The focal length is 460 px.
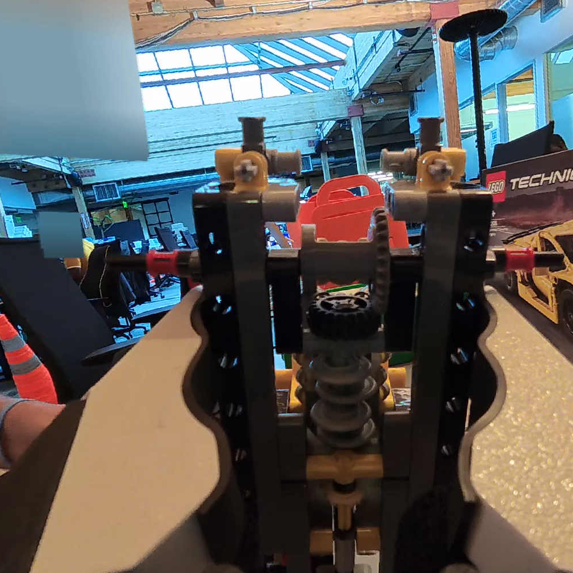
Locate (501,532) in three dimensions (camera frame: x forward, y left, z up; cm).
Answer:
(5.9, -3.1, -3.5)

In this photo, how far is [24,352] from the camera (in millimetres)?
2485

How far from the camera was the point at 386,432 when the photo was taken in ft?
0.41

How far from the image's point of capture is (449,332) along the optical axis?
0.12 m

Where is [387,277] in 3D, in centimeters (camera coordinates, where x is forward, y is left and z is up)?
(11.3, -2.6, 0.2)

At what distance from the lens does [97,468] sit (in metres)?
0.08

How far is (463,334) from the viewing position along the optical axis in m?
0.12

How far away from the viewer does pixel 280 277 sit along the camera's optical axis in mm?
120

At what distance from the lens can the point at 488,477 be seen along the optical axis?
0.218 feet

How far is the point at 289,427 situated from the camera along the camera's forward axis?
0.423ft

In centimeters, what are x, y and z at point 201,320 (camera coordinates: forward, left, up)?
(11.8, 1.9, -0.9)

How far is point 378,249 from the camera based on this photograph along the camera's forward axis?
0.11 metres
